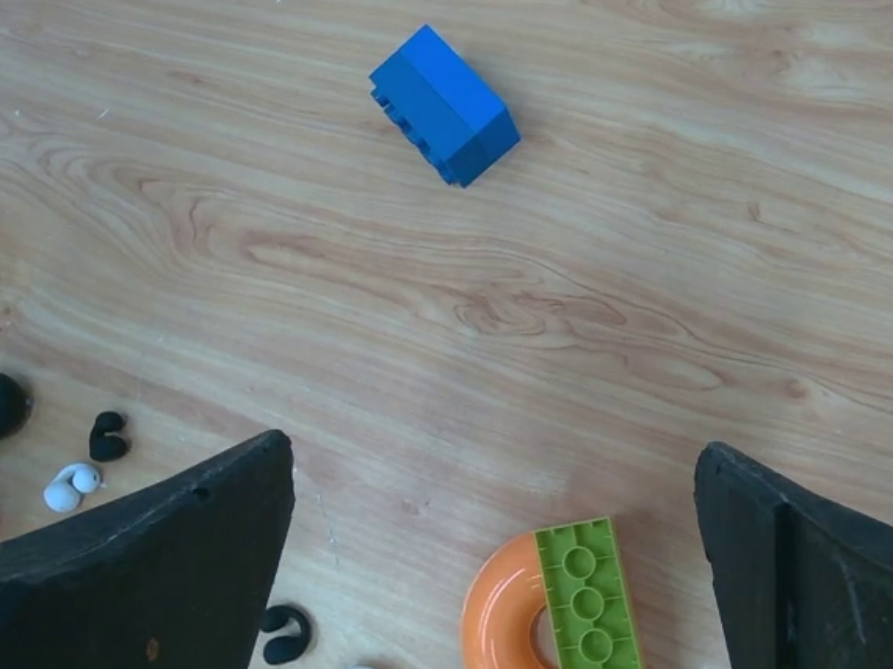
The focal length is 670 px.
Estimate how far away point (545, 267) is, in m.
0.325
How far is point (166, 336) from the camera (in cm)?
36.3
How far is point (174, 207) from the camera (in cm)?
37.6
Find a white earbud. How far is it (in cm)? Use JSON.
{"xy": [75, 481], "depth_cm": 34.9}
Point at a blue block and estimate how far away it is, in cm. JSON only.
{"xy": [441, 104], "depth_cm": 31.5}
